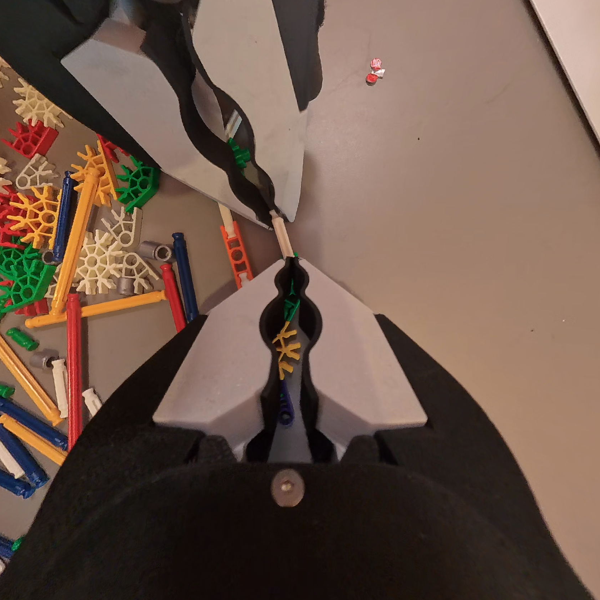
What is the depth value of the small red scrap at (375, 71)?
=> The depth is 15.9 cm.
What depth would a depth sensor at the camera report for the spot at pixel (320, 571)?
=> The depth is 4.3 cm.
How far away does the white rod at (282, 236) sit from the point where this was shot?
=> The white rod at (282, 236) sits about 15.1 cm away.
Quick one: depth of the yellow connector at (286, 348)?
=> Close to 15.9 cm.
